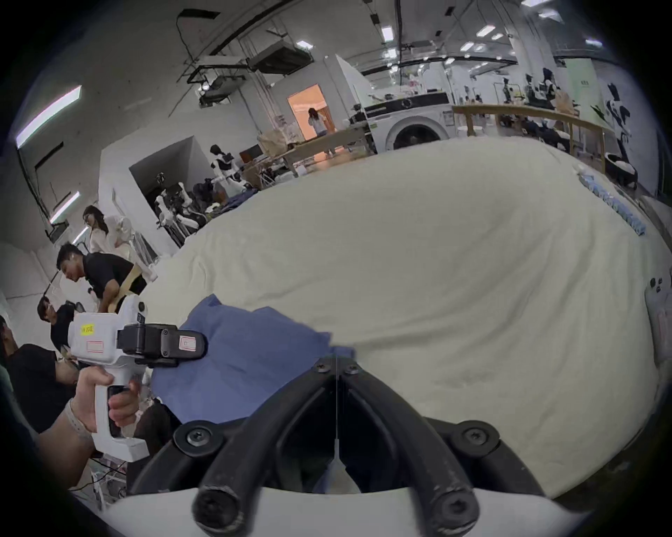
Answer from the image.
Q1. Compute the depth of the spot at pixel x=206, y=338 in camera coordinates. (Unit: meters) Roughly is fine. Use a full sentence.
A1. The spot at pixel x=206, y=338 appears at a camera distance of 0.24m.

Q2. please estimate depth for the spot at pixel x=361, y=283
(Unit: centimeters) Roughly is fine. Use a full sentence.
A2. Seen from the camera, the spot at pixel x=361, y=283 lies at a depth of 25cm.

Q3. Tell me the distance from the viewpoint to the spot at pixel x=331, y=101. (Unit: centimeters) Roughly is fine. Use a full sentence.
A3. From where the picture was taken, the spot at pixel x=331, y=101 is about 450cm away.

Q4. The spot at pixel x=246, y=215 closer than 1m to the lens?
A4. yep

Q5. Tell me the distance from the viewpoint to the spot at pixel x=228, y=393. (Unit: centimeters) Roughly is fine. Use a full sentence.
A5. Relative to the camera, the spot at pixel x=228, y=393 sits at a depth of 17cm.

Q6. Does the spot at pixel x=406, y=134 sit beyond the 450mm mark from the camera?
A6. yep

